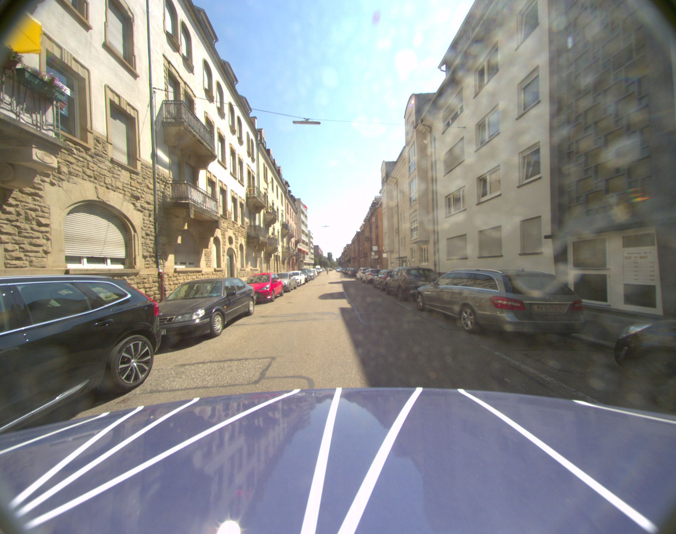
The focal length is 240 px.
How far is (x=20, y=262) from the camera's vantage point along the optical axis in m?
5.41

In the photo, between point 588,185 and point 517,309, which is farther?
point 588,185

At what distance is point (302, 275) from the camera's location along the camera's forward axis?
23.0 m

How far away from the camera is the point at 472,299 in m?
5.23

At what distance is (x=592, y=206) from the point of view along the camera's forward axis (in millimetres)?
7877

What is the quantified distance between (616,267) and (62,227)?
15293mm

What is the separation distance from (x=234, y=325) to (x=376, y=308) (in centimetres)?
527

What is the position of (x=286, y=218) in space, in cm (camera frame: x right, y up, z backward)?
(-930, 902, -4173)

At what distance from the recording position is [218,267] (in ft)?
50.8

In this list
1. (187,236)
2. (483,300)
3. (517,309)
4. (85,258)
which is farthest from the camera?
(187,236)

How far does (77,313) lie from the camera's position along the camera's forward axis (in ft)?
9.26

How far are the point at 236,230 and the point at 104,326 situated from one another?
647 inches

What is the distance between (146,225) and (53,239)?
3.32m

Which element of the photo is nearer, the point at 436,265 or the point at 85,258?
the point at 85,258

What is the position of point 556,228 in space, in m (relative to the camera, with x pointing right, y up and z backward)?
(7.32, 1.37, -8.01)

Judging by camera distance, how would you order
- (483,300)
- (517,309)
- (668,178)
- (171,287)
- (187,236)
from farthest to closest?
(187,236) → (171,287) → (668,178) → (483,300) → (517,309)

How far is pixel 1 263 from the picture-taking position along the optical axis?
5.09 meters

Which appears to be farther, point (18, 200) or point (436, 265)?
point (436, 265)

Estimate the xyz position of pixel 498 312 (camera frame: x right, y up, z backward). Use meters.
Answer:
(3.06, -0.83, -4.57)

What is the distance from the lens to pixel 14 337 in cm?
221

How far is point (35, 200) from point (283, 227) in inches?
1269

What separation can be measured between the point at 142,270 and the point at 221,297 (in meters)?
4.95

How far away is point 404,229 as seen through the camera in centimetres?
2552
